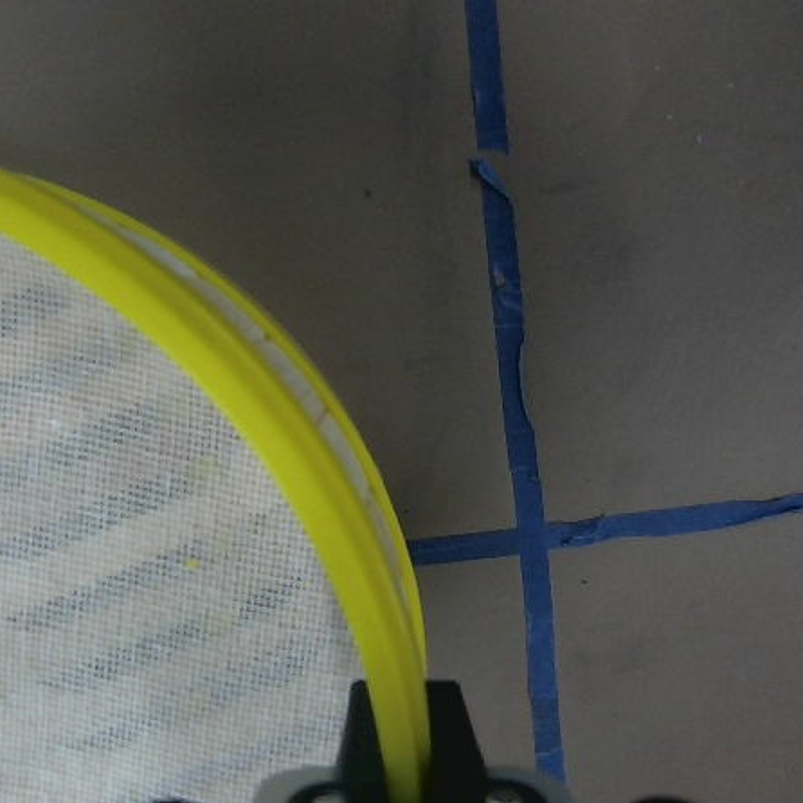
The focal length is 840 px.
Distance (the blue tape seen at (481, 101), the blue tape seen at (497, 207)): 3.4cm.
